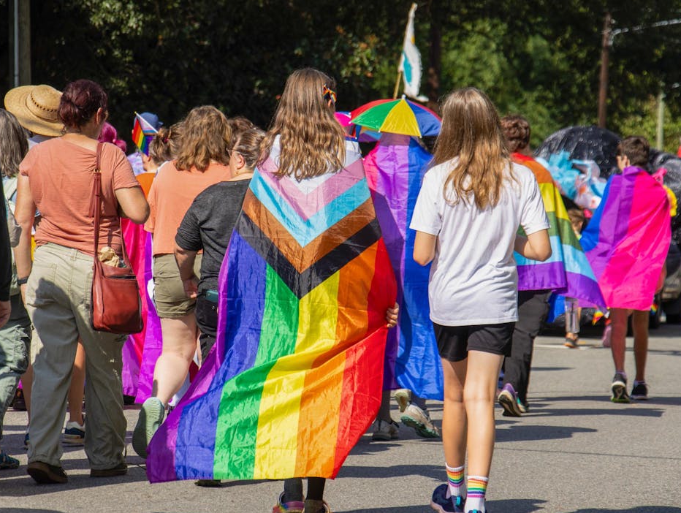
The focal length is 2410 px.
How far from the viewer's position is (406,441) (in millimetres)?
14775

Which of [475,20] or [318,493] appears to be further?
[475,20]

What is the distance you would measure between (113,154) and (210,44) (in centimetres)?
3157

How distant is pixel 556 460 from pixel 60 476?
319 centimetres

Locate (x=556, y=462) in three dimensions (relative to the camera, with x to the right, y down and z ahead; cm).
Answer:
(119, 114, 1328)

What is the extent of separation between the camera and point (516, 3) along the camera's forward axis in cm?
4817

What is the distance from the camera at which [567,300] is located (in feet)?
77.6

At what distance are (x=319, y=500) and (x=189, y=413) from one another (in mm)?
644

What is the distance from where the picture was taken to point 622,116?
63.7m

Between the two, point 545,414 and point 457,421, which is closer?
point 457,421

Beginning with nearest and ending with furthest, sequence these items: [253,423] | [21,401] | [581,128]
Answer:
[253,423]
[21,401]
[581,128]

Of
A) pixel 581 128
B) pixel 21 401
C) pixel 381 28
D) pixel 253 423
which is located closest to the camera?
pixel 253 423

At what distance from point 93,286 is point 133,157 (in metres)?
10.3

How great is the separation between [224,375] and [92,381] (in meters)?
2.09

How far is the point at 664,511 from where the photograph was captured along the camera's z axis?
35.5ft

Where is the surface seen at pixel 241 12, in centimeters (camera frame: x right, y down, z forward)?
(-174, -429, 4237)

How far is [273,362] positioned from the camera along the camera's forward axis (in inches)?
379

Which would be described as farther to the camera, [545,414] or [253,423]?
[545,414]

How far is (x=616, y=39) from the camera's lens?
53.9m

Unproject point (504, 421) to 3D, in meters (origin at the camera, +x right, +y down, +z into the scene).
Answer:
(1.13, 1.13, 16.58)

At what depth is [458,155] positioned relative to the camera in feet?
32.3

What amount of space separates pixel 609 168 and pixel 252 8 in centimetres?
1273

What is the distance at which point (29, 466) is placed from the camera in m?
11.4
